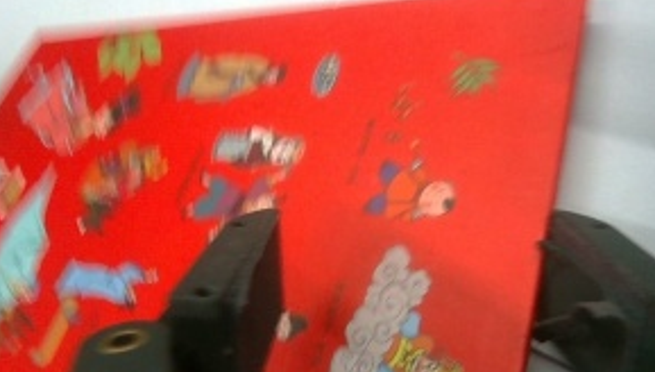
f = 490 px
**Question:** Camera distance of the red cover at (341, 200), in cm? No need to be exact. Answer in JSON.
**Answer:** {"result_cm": 11}

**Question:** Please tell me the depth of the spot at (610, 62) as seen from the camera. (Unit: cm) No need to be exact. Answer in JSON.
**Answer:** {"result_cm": 12}

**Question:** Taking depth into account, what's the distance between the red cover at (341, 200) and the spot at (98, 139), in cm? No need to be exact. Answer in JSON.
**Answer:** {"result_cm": 11}

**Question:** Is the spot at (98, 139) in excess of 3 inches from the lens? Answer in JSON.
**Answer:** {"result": true}

